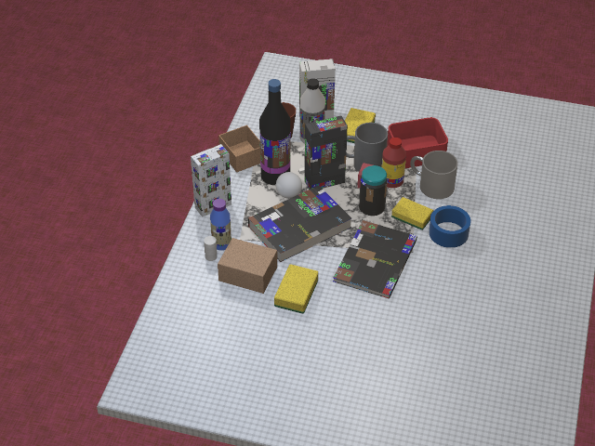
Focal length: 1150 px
Please estimate how far the spot at (437,412) lies from the bottle at (394,163).
roughly 0.69 metres
Give me the depth of the box at (247,265).
Close to 2.66 metres.
How far is the spot at (341,150) from where the picture was taken?
It's about 2.85 metres away.
How far into the scene is the bottle at (394,163), counting from the camera?
Depth: 2.86 metres.
Is the book at (299,223) less than 1.2 metres out from the lens?
nope
